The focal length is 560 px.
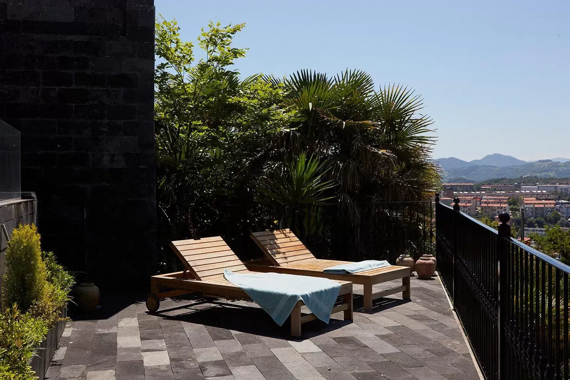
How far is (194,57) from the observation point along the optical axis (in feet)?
33.1

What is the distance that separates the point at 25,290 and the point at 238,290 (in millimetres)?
2270

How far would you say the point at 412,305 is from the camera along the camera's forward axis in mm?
7066

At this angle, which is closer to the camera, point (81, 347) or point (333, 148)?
point (81, 347)

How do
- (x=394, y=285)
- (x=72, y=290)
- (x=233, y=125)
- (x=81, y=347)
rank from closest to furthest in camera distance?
(x=81, y=347)
(x=72, y=290)
(x=394, y=285)
(x=233, y=125)

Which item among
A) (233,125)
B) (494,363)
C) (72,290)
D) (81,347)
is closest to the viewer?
(494,363)

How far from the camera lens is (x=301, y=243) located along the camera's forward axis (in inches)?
331

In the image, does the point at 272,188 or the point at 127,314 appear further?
the point at 272,188

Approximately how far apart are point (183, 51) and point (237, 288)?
17.6 ft

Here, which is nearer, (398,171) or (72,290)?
(72,290)

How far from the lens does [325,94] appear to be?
10.7 metres

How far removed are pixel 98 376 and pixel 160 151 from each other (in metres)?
4.95

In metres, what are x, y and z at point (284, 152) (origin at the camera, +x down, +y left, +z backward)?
(-0.71, 0.00, -10.73)

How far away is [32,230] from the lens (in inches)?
184

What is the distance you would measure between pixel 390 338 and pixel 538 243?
10566 millimetres

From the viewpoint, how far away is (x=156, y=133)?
9.52 m

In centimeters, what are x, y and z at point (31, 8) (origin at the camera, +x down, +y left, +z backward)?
(-255, 356, -791)

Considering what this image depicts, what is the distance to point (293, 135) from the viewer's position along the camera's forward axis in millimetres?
10688

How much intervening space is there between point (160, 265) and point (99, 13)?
389 cm

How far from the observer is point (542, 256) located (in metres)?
2.52

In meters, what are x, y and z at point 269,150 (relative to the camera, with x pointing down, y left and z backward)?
(-0.76, 0.29, -10.76)

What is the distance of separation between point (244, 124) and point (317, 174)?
162 cm

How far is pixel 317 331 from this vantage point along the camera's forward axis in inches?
230
